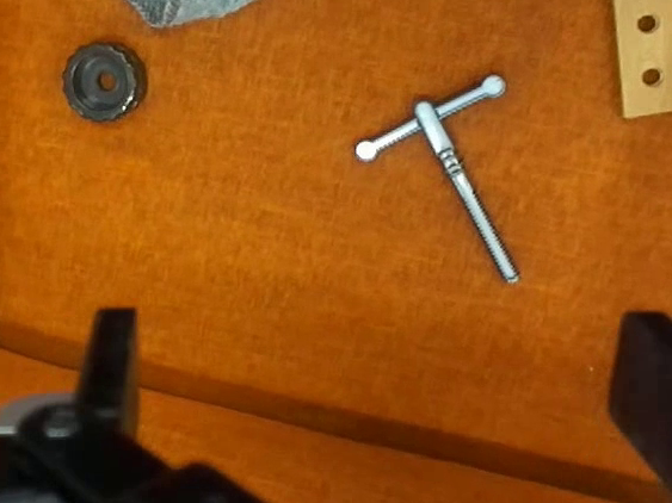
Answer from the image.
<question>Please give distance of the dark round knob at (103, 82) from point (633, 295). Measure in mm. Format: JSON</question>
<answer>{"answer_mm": 436}</answer>
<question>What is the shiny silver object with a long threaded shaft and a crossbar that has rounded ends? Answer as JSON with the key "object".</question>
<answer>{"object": "T-handle screw"}</answer>
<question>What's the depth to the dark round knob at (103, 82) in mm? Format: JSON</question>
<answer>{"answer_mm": 677}</answer>
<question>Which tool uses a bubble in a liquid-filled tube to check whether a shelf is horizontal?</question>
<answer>A spirit level does this.</answer>
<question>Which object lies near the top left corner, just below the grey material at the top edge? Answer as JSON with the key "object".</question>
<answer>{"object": "black round knob"}</answer>
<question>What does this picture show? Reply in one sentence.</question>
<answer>A T-handled metal screw, a black ridged knob, part of a tan piece with holes and a bit of something grey lie on an orange surface, with dark gripper parts at the lower edges.</answer>
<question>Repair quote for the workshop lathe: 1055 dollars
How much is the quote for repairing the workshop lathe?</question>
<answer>1055 dollars</answer>
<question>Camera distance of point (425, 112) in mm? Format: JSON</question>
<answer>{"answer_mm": 658}</answer>
